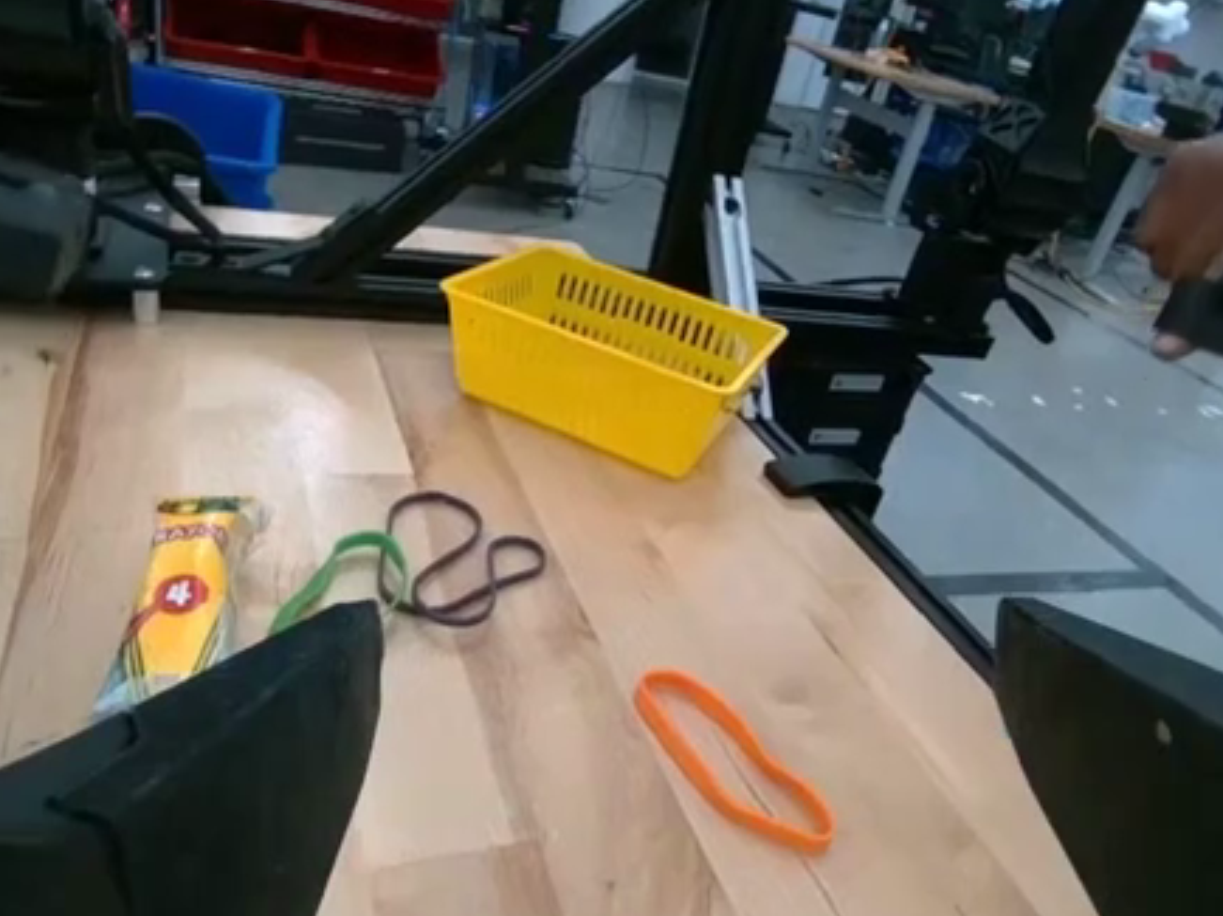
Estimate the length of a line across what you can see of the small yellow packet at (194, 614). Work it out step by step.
Physical span ≈ 2.8 cm
Edges: (138, 597), (232, 627)
Span in the image = √((232 − 138)² + (627 − 597)²) = 99 px
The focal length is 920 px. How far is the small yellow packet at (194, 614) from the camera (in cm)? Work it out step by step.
Distance = focal length × physical span / span in the image = 920 × 2.8 / 99 = 26.0 cm
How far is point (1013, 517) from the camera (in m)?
2.336
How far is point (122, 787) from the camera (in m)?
0.063
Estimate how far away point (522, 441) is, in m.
0.439
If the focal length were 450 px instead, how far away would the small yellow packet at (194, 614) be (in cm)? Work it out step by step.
Distance = focal length × physical span / span in the image = 450 × 2.8 / 99 = 12.7 cm
